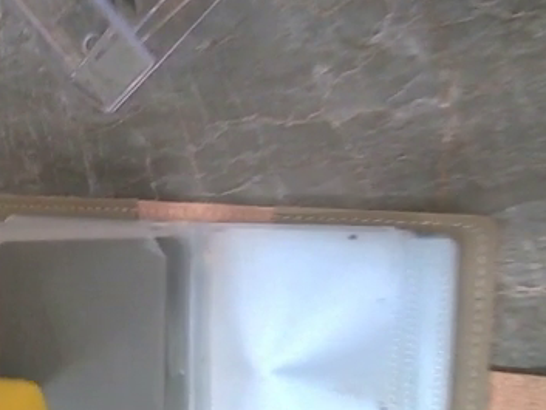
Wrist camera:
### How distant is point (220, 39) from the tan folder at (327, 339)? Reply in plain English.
I get 91 mm.

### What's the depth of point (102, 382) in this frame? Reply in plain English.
Its depth is about 177 mm.

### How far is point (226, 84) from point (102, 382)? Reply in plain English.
Approximately 97 mm.

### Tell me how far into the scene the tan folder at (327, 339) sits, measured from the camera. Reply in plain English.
166 mm.

